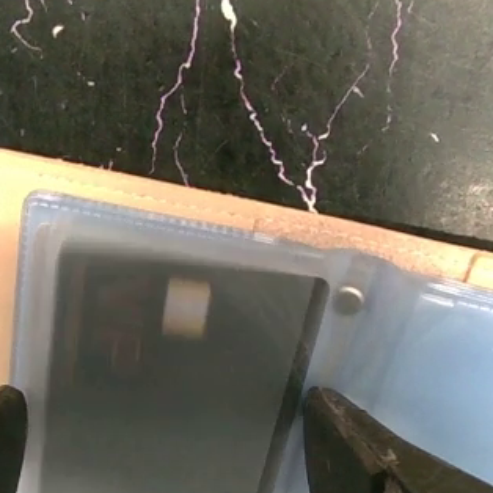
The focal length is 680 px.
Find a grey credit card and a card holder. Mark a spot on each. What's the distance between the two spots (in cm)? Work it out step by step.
Grey credit card: pixel (182, 338), depth ≈ 14.9 cm
Card holder: pixel (225, 316), depth ≈ 14.6 cm
Offset across the image ≈ 1.0 cm
Depth offset = 14.9 - 14.6 = 0.3 cm
Distance = sqrt(offset across the image^2 + depth offset^2) = sqrt(1.0^2 + 0.3^2) = 1.0 cm
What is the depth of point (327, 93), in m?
0.13
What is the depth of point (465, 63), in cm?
12.1
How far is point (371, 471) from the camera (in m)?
0.10
